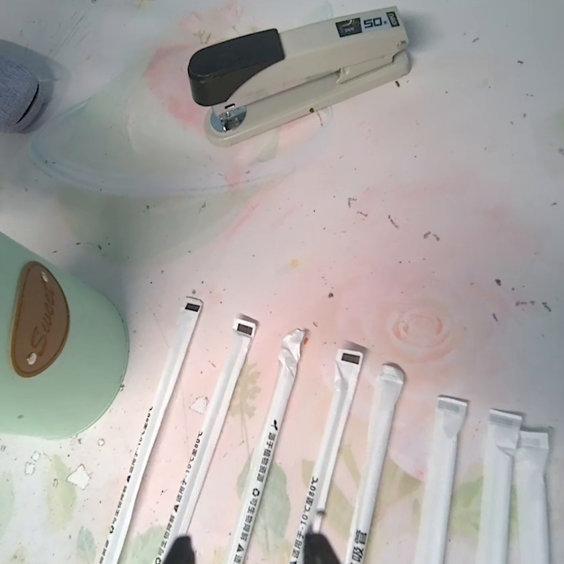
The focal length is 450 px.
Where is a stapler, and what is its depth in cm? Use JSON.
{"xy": [268, 75], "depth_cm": 30.6}
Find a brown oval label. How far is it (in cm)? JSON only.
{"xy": [41, 320], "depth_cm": 23.9}
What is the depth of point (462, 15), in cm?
32.6
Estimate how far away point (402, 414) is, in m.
0.255
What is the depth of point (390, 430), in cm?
25.4
